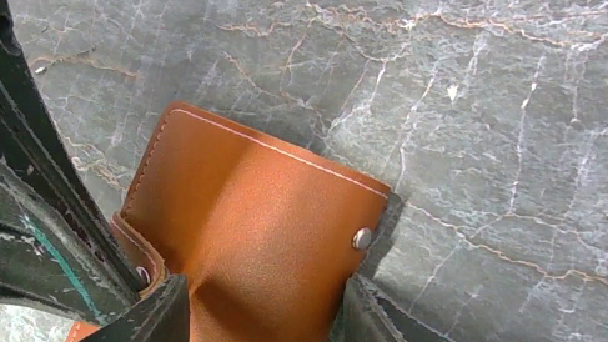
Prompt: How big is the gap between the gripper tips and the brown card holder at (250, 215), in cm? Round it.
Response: About 2 centimetres

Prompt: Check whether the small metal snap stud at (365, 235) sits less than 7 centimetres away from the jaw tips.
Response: Yes

